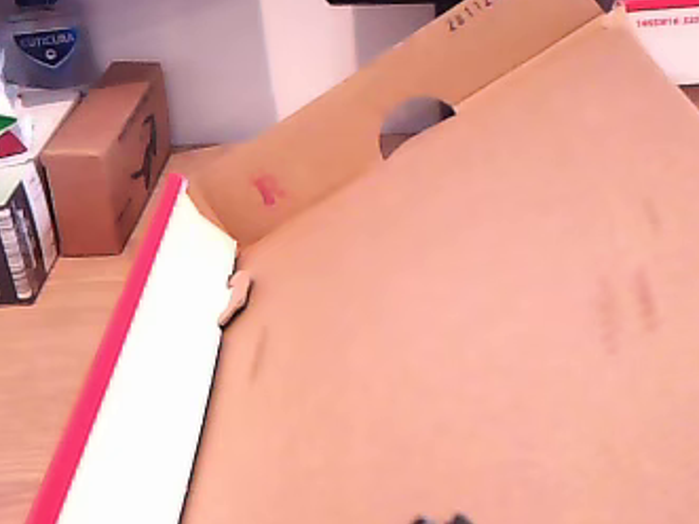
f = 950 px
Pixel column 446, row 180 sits 0.38 metres from the camera.
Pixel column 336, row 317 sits 0.34 metres from the camera.
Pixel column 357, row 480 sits 0.25 metres from the camera.
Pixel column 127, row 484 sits 0.30 metres from the camera.
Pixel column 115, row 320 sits 0.36 metres from the camera.
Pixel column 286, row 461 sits 0.29 metres from the camera.
